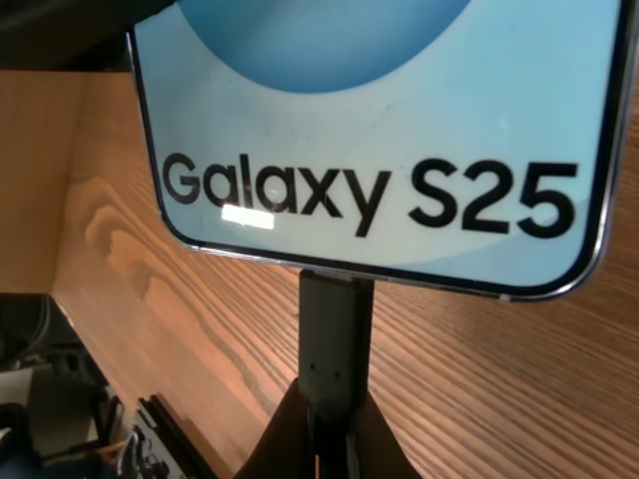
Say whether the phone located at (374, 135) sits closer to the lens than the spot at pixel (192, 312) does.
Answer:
yes
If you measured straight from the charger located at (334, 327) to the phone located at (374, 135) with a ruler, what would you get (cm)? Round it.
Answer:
About 3 centimeters.
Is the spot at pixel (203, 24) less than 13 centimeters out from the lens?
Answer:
yes
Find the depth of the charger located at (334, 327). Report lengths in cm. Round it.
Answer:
It's 7 centimeters away.
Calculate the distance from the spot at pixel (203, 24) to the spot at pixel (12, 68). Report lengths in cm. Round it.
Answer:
They're about 4 centimeters apart.
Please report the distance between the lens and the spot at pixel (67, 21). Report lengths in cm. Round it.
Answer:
Depth: 6 centimeters.
